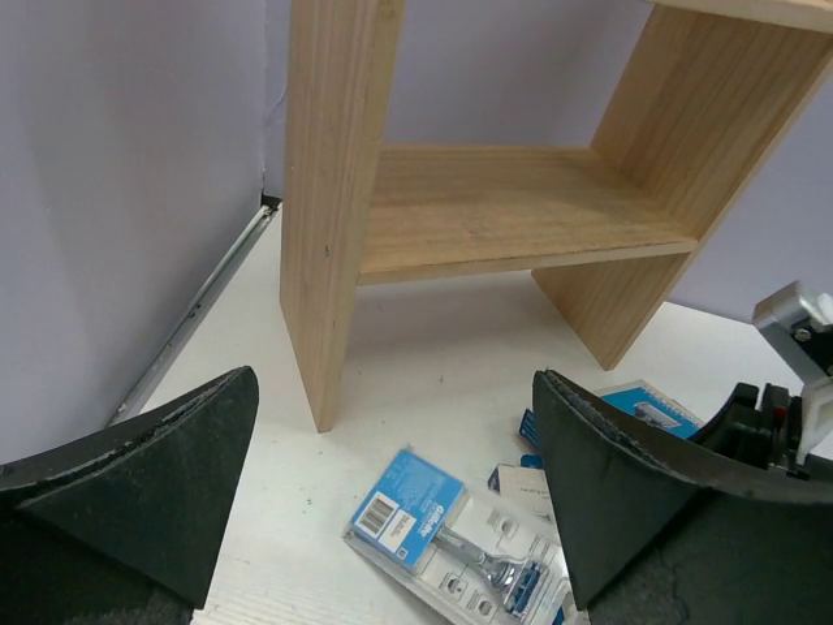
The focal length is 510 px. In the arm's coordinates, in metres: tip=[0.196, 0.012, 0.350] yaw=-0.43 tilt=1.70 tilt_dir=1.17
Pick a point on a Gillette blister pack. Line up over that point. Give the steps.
Gillette blister pack: at (466, 550)
Where the gripper would land: below the picture
Error right in the picture ≈ 0.113 m
Error up in the picture ≈ 0.086 m
Picture right, in the arm's axes = (cos(yaw), sin(yaw)) = (cos(-0.43), sin(-0.43)) = (0.909, -0.417)
Picture up, in the arm's axes = (-sin(yaw), cos(yaw)) = (0.417, 0.909)
Move = error right × picture right + error up × picture up = 0.113 × (0.909, -0.417) + 0.086 × (0.417, 0.909) = (0.139, 0.031) m
New position = tip + move = (0.196, 0.012) + (0.139, 0.031) = (0.335, 0.043) m
Length of the move = √(0.139² + 0.031²) = 0.142 m
Lined up before the move (within 0.02 m)? 0.142 ≥ 0.02, so no
